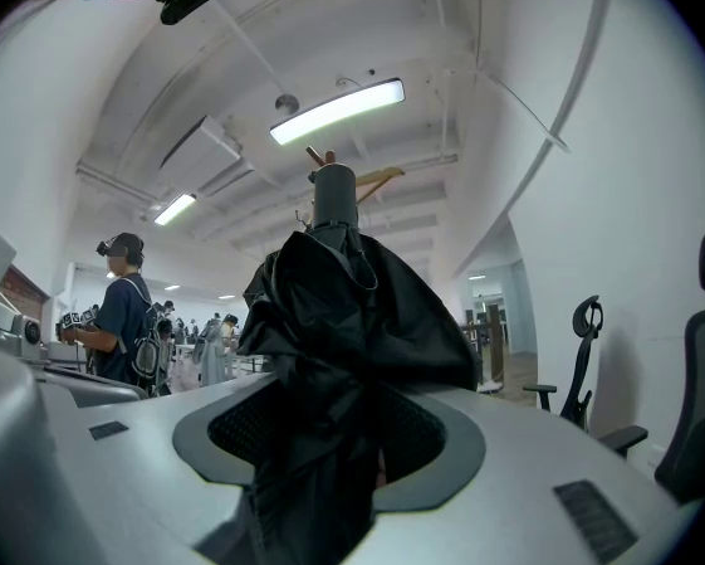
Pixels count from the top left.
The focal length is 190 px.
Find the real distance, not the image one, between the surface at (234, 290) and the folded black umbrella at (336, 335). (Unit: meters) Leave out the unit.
4.90

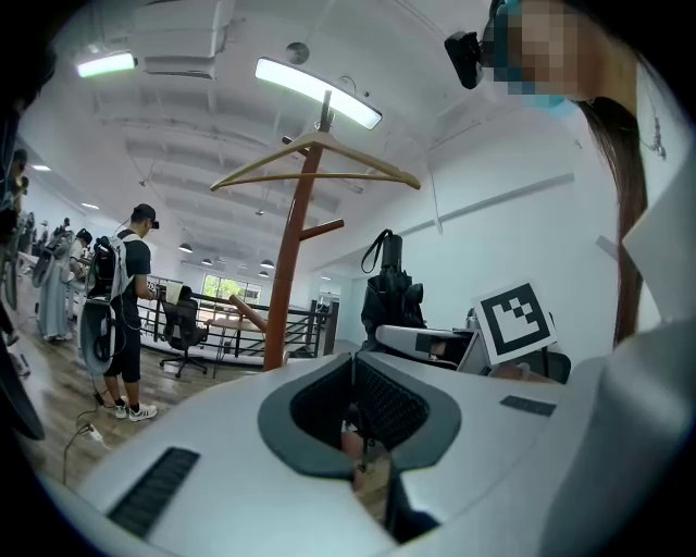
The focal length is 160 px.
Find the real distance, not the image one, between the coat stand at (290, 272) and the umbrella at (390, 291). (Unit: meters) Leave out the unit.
0.17

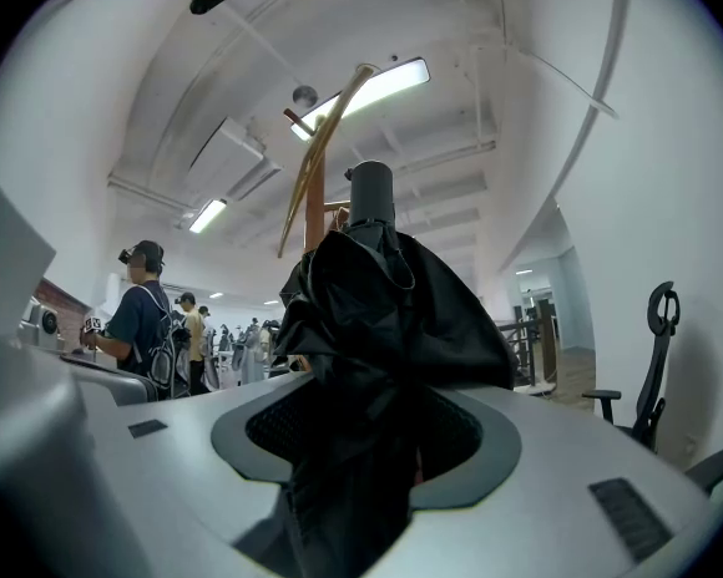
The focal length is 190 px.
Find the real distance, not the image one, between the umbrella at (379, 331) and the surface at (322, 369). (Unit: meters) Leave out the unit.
0.04

